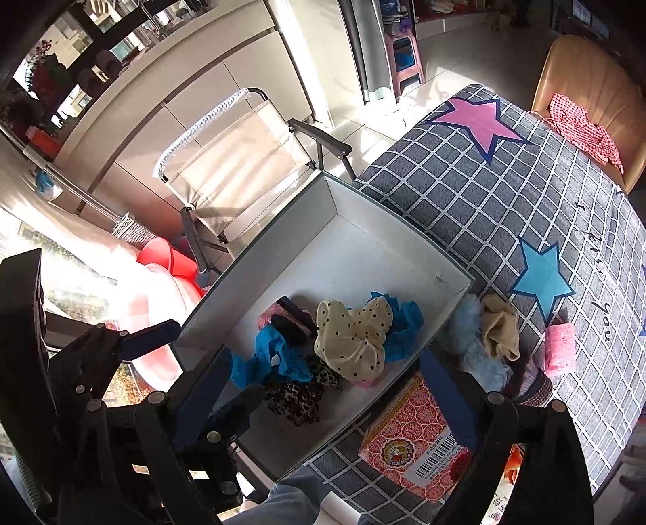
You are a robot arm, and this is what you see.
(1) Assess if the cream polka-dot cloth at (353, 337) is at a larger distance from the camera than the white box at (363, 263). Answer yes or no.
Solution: No.
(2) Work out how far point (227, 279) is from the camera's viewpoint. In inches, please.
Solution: ~10.4 in.
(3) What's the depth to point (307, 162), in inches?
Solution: ~30.3 in.
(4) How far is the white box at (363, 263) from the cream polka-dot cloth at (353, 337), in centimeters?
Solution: ~13.7 cm.
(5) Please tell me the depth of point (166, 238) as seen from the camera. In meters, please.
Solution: ~1.051 m.
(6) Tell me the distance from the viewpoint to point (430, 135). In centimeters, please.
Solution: ~36.1 cm.
